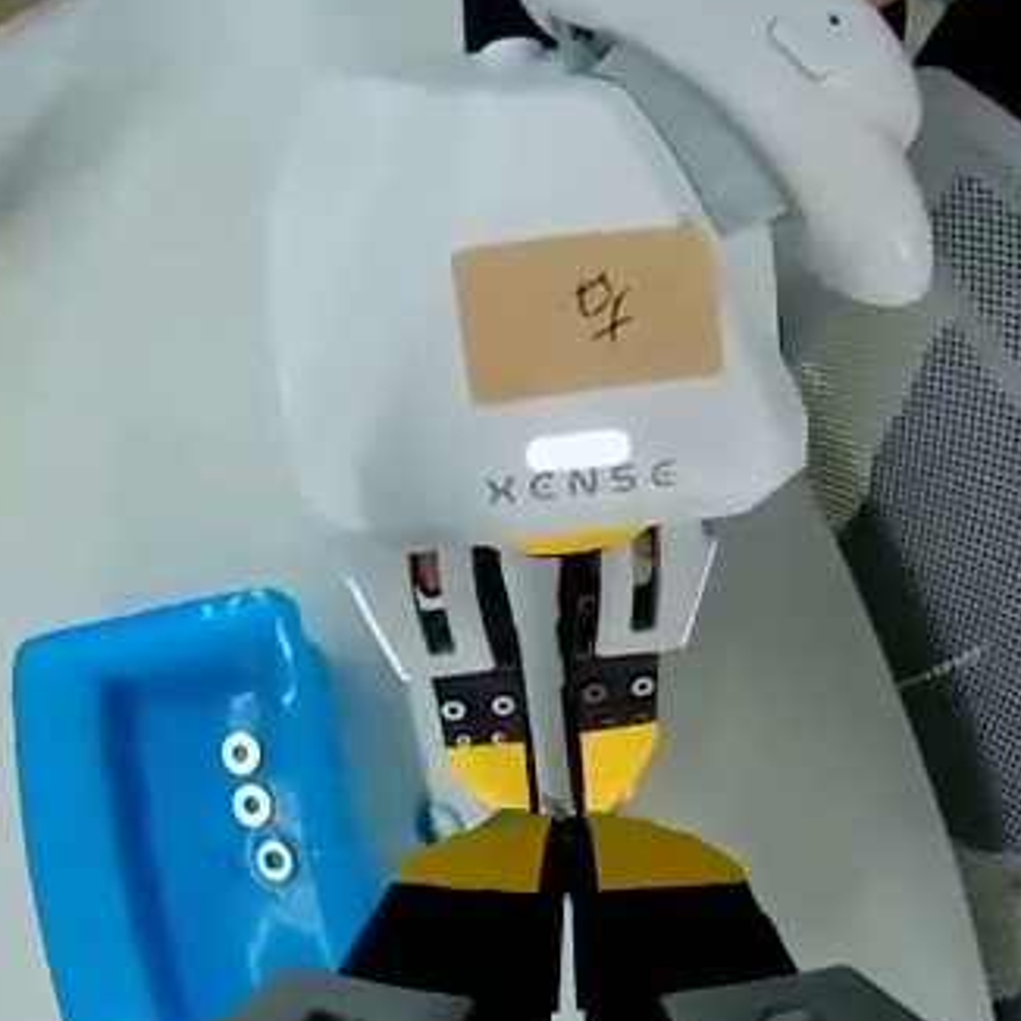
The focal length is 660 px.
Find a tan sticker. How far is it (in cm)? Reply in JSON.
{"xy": [596, 311], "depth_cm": 6.2}
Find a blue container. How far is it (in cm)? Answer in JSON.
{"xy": [198, 869], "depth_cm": 19.6}
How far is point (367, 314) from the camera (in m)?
0.065
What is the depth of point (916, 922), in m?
0.195
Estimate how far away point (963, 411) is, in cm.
24.2
